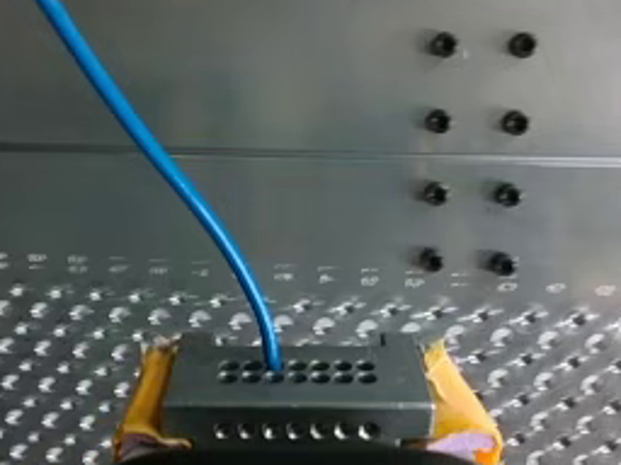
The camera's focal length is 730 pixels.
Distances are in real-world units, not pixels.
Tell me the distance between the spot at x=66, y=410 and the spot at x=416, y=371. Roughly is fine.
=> approx. 30 cm
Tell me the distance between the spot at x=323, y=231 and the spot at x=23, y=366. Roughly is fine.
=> approx. 17 cm
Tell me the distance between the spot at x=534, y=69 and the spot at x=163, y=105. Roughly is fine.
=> approx. 16 cm
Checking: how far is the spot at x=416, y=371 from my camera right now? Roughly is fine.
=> approx. 12 cm
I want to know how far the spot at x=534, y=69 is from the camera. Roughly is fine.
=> approx. 30 cm
